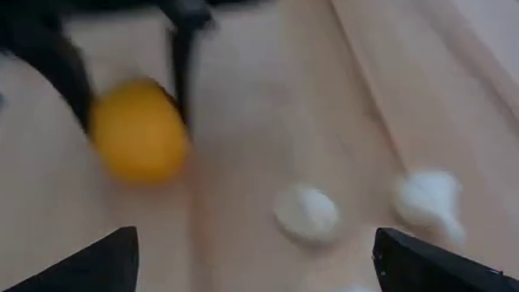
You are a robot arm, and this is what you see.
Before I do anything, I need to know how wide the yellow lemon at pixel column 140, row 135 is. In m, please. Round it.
around 0.05 m

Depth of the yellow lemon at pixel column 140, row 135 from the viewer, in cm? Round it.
around 22 cm

